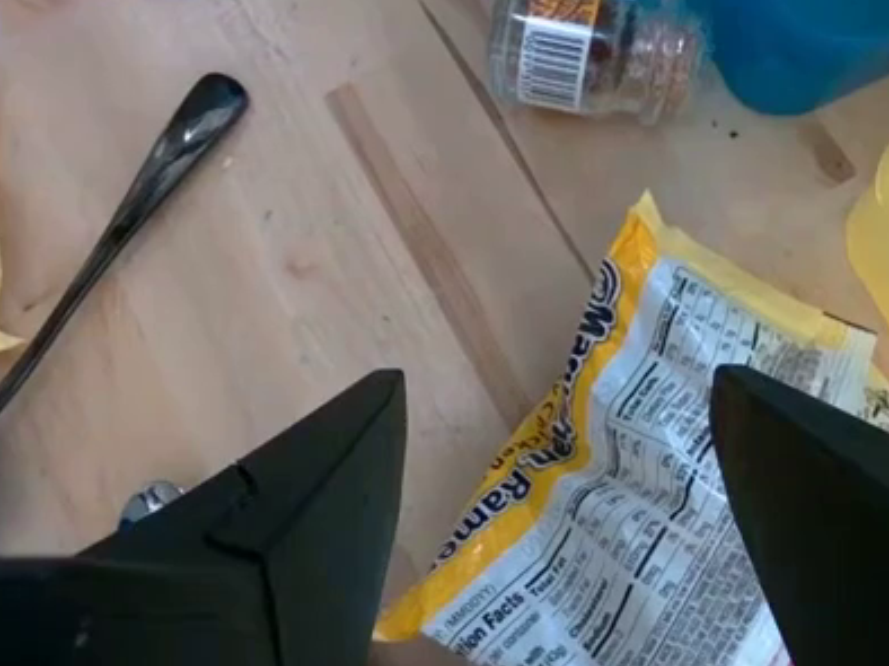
> Based on the image, should the gripper go left or right to retreat from the small jar?
left
> As seen in this image, should the gripper go up or down to move away from the small jar?
down
> Is advancing the gripper 0.051 meters too little to take its fingertips up to the small jar? (Y/N)
Y.
